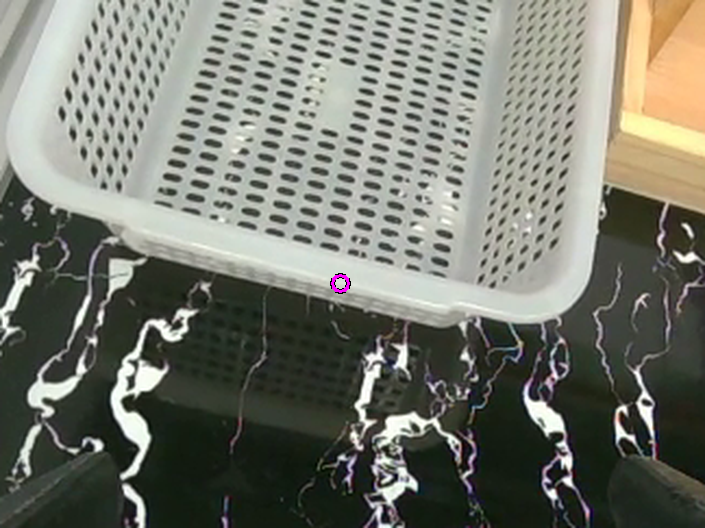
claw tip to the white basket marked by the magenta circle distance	22.3cm.
